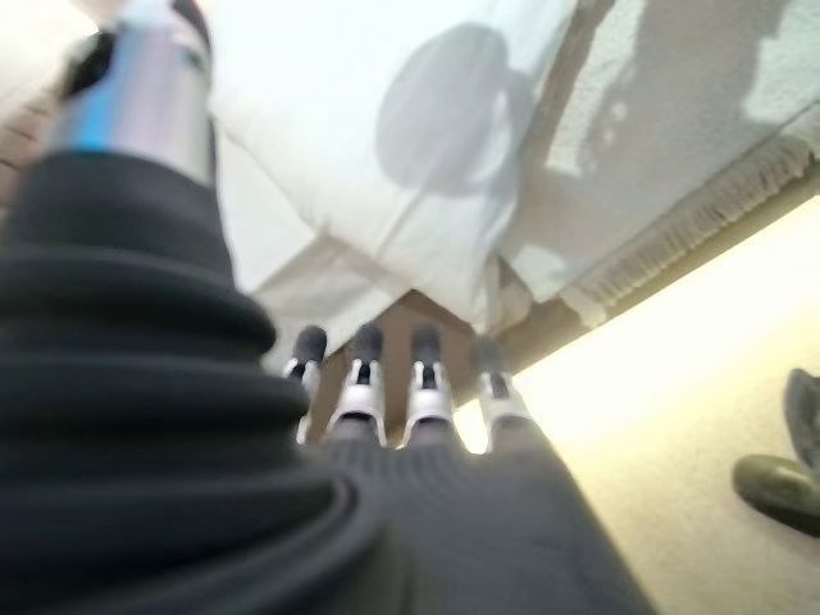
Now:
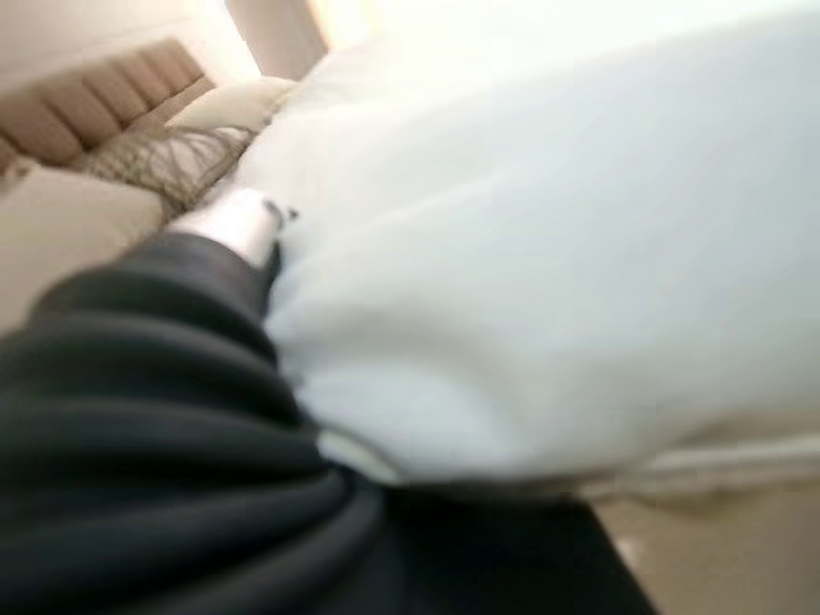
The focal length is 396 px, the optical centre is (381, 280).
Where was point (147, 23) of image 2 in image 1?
[41, 60]
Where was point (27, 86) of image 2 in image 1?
out of view
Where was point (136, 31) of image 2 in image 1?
[35, 70]
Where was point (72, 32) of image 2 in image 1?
out of view
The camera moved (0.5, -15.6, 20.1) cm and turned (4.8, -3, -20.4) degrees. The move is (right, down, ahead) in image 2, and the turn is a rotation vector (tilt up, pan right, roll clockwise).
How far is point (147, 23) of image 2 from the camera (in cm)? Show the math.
In image 1: (41, 60)
Lens distortion: too large to triangulate
Depth by eye: about 180.5 cm
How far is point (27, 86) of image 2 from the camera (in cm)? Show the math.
In image 1: out of view, so can't triangulate
Depth by eye: about 116.6 cm
